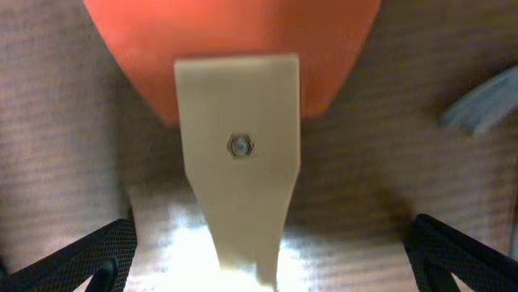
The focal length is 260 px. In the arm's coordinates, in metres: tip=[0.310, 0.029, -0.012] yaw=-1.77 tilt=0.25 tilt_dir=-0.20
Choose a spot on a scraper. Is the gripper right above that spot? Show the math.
Scraper: pixel (239, 146)
Spot straight below the gripper: (256, 241)
Offset right in the image ~ -0.005 m
Offset up in the image ~ 0.037 m
Image right, in the arm's axes = (cos(yaw), sin(yaw)) = (cos(-1.77), sin(-1.77)) = (-0.198, -0.980)
Image up, in the arm's axes = (-sin(yaw), cos(yaw)) = (0.980, -0.198)
Move = offset right * image right + offset up * image up = -0.005 * (-0.198, -0.980) + 0.037 * (0.980, -0.198) = (0.037, -0.002) m
Goal = tip + move = (0.310, 0.029) + (0.037, -0.002) = (0.347, 0.027) m
Distance to move = sqrt(0.037**2 + (-0.002)**2) = 0.037 m
Lined up (within 0.02 m)? 0.037 >= 0.02, so no
